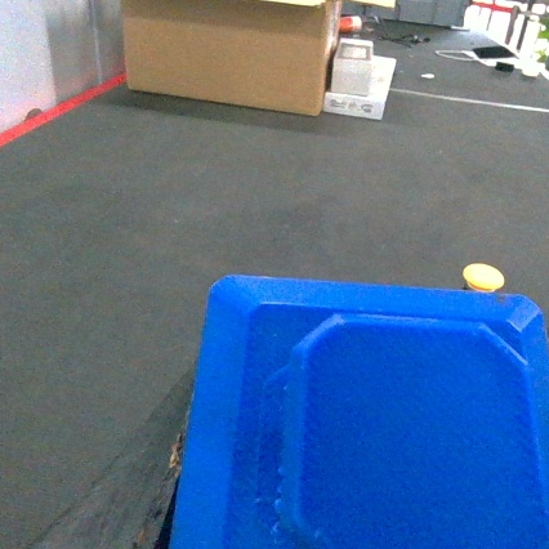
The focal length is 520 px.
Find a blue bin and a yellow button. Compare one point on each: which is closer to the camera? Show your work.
Blue bin: pixel (370, 416), depth ~ 6.4 cm
Yellow button: pixel (482, 277), depth ~ 50.8 cm
Compare the depths: 6.4 < 50.8
Closer to the camera: blue bin
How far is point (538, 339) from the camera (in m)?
0.07
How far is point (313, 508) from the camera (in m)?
0.06
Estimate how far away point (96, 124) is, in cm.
101.8
